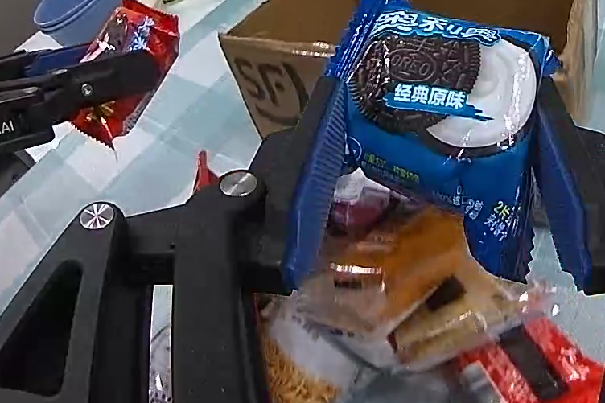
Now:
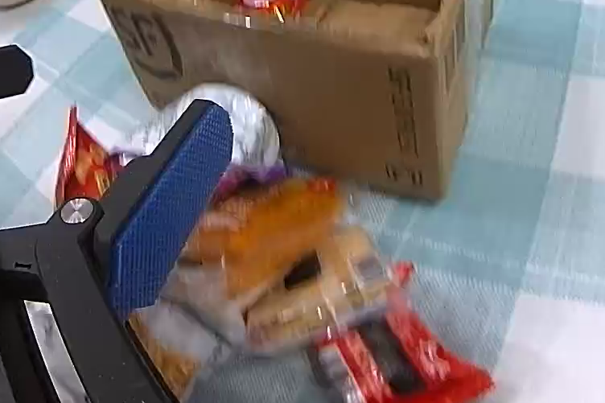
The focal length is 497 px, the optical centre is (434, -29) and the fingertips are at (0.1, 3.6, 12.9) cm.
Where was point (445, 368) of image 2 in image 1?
[585, 371]
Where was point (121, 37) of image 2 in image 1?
[242, 87]
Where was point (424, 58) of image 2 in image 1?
[560, 81]
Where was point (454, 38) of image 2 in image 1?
[579, 65]
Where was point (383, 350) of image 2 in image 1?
[525, 360]
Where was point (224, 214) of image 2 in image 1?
[373, 241]
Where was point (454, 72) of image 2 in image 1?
[580, 97]
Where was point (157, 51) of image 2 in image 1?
[283, 98]
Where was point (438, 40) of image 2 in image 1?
[570, 65]
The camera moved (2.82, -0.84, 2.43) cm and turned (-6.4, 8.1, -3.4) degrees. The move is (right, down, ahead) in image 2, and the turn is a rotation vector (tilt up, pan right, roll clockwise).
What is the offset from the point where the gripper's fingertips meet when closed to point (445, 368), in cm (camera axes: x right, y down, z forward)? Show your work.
Match in image 1: (585, 371)
Lens distortion: too large to triangulate
Estimated depth ≈ 16.8 cm
Right of the camera ≈ 0.5 cm
Down from the camera ≈ 17.5 cm
From the fingertips = (right, down, depth) - fingertips = (0.5, 17.5, 16.8) - (0.1, 3.6, 12.9) = (0.4, 13.9, 3.9) cm
Between the fingers? no
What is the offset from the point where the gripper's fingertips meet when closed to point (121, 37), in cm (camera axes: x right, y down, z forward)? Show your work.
Match in image 1: (242, 87)
Lens distortion: too large to triangulate
Estimated depth ≈ 28.6 cm
Right of the camera ≈ -21.3 cm
Down from the camera ≈ 4.4 cm
From the fingertips = (right, down, depth) - fingertips = (-21.3, 4.4, 28.6) - (0.1, 3.6, 12.9) = (-21.4, 0.8, 15.7) cm
Between the fingers? no
